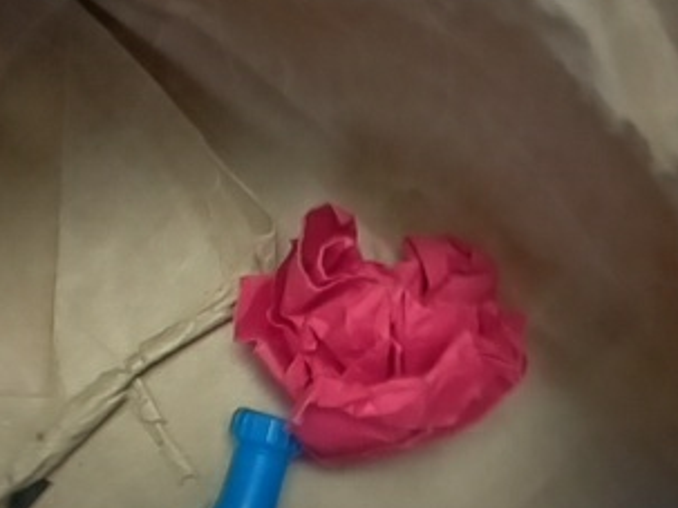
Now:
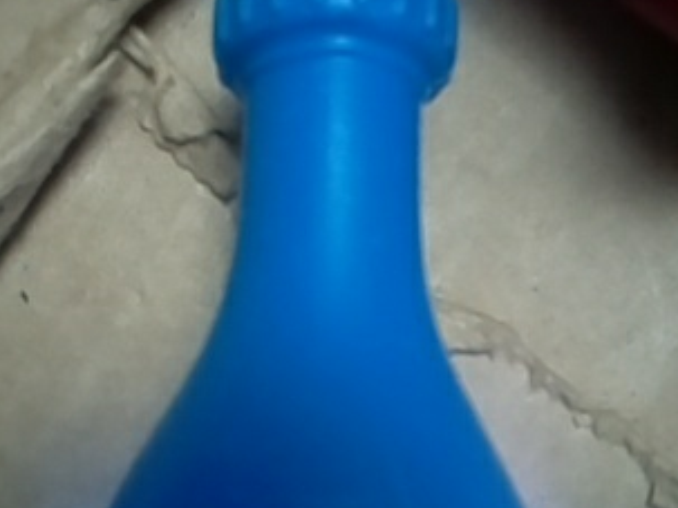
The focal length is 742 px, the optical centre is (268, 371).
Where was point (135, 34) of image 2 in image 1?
[137, 380]
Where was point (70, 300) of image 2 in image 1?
[96, 470]
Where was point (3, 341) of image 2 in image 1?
[71, 480]
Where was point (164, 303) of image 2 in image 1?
[128, 477]
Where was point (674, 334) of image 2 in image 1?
out of view
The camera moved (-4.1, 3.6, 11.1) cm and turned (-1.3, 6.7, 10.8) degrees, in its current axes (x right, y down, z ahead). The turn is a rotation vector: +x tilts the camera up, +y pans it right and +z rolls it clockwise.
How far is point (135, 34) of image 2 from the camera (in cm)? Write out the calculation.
Match in image 1: (137, 380)
Lens distortion: small
With the camera's turn undone = (137, 380) rotated by (1.3, -6.7, -10.8) degrees = (48, 397)
Shift in y = 397 − 34 = 363 px
Pixels from centre = 397 − 371 = 26 px
Depth = (focal length × move down − pixels from centre × move ahead) ÷ shift = (742 × 3.6 − 26 × 11.1) ÷ 363 = (2671.2 − 288.6) ÷ 363 = 2382.6 ÷ 363 = 6.6 cm
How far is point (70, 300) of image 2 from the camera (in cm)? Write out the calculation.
Match in image 1: (96, 470)
Lens distortion: small
With the camera's turn undone = (96, 470) rotated by (1.3, -6.7, -10.8) degrees = (24, 496)
Shift in y = 496 − 300 = 196 px
Pixels from centre = 496 − 371 = 125 px
Depth = (focal length × move down − pixels from centre × move ahead) ÷ shift = (742 × 3.6 − 125 × 11.1) ÷ 196 = (2671.2 − 1387.5) ÷ 196 = 1283.7 ÷ 196 = 6.5 cm
